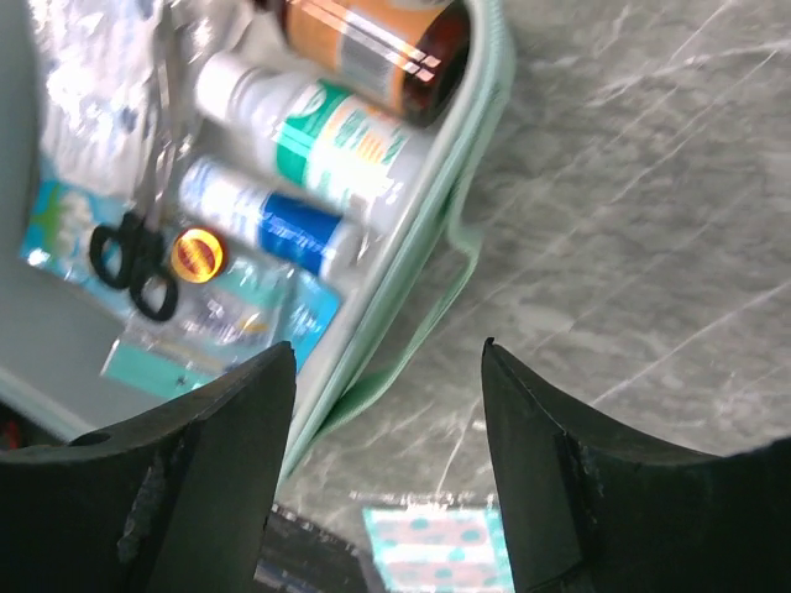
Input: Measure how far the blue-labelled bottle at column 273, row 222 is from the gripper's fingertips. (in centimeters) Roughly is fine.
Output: 10cm
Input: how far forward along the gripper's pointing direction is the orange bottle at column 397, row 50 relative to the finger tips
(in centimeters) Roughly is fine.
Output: 9cm
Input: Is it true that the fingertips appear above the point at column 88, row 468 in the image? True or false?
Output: True
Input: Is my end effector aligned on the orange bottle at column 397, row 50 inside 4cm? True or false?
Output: False
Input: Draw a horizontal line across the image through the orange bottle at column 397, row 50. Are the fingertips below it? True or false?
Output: True
